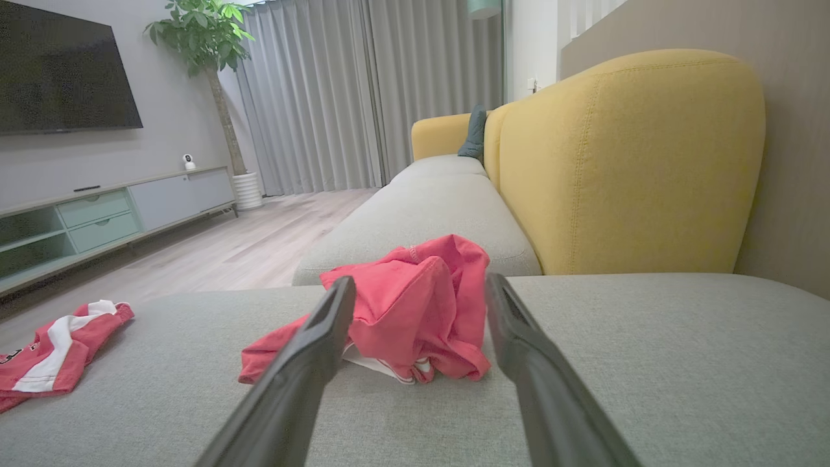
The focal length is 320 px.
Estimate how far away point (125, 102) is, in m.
2.252
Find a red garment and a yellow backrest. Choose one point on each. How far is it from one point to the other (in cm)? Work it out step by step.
Red garment: at (416, 329), depth ≈ 24.6 cm
Yellow backrest: at (626, 159), depth ≈ 48.9 cm
Difference across the image ≈ 38.8 cm
Depth difference = 48.9 − 24.6 = 24.3 cm
Total distance = √(difference across the image² + depth difference²) = √(38.8² + 24.3²) = 45.8 cm
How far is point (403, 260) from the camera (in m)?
0.310
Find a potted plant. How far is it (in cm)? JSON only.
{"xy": [203, 33], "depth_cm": 263.1}
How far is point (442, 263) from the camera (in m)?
0.262
